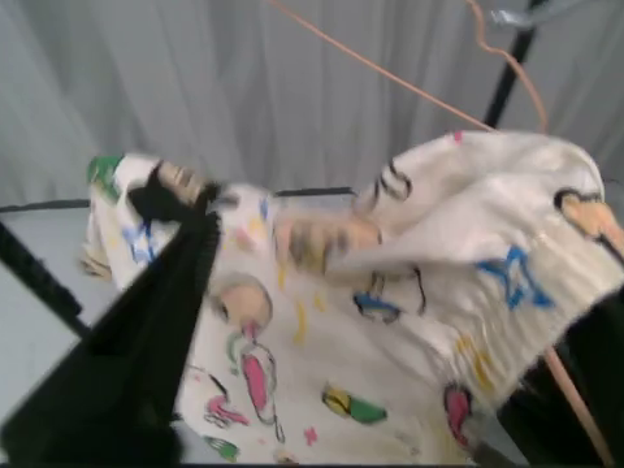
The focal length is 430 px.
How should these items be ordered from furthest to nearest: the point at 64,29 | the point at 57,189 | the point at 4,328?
the point at 57,189
the point at 4,328
the point at 64,29

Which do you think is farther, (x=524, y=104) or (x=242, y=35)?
(x=524, y=104)

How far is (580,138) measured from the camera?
1365 mm

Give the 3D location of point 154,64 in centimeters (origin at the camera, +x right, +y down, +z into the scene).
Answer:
(-42.9, -46.3, 117.7)

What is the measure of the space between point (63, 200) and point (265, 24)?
95.4cm

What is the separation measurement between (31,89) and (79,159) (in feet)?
0.834

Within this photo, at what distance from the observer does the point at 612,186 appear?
1.594 metres

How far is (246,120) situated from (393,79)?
45.7 cm

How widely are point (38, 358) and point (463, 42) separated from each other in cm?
144.3

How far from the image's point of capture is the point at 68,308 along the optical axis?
2.474 ft

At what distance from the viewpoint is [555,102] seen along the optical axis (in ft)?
4.181

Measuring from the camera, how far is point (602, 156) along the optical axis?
1431 millimetres

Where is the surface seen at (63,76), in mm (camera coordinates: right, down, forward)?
(-656, -418, 1151)

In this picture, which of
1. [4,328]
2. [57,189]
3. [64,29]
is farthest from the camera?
[57,189]

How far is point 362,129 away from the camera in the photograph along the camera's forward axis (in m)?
1.383

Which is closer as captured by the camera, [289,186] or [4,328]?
[4,328]

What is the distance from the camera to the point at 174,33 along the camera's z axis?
1.107m

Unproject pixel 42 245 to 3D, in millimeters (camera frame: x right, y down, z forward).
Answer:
(-884, 37, 1434)

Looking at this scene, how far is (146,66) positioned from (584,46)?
3.985ft

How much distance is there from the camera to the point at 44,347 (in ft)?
3.991

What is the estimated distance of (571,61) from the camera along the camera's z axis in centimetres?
116.5

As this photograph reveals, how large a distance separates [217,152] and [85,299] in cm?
60.7

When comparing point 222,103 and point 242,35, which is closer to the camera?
point 242,35
